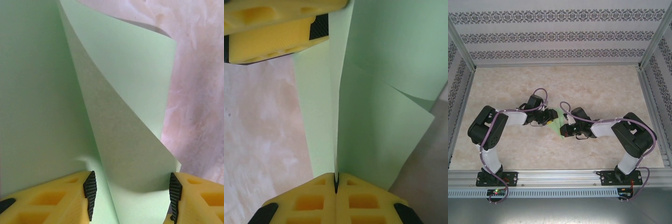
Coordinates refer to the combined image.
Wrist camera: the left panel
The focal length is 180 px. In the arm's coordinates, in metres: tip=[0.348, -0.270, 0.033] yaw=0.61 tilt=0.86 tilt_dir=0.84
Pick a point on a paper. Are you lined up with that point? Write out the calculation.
Paper: at (125, 116)
Spot straight below the gripper: (131, 179)
Gap right in the image ~ -0.001 m
Gap up in the image ~ 0.034 m
Image right, in the arm's axes = (cos(yaw), sin(yaw)) = (cos(0.61), sin(0.61)) = (0.820, 0.573)
Image up, in the arm's axes = (-sin(yaw), cos(yaw)) = (-0.573, 0.820)
Move = gap right * image right + gap up * image up = -0.001 * (0.820, 0.573) + 0.034 * (-0.573, 0.820) = (-0.020, 0.027) m
Target = tip + move = (0.348, -0.270) + (-0.020, 0.027) = (0.328, -0.243) m
Length of the move = sqrt((-0.020)**2 + 0.027**2) = 0.034 m
Lined up (within 0.02 m)? 0.034 >= 0.02, so no
